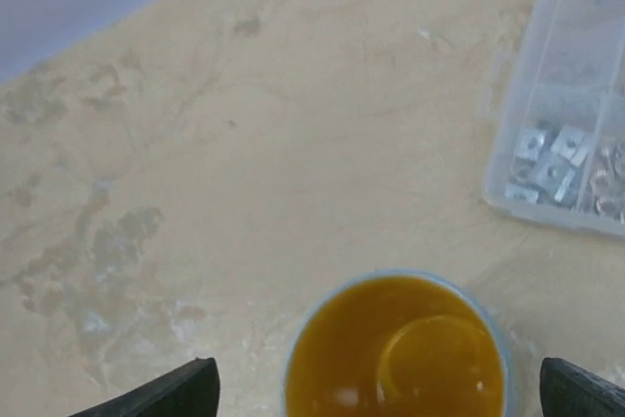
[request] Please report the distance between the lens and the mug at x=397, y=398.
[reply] About 0.241 metres.
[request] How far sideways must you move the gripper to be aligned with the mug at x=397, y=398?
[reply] 0.008 metres to the right.
